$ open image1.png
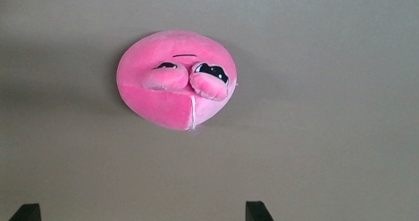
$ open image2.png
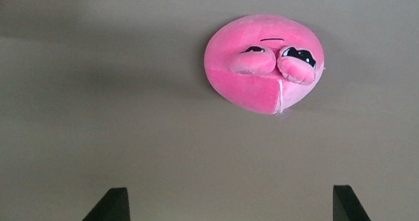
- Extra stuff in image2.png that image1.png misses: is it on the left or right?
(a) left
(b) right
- a
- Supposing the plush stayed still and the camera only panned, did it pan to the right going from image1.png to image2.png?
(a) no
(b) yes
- a
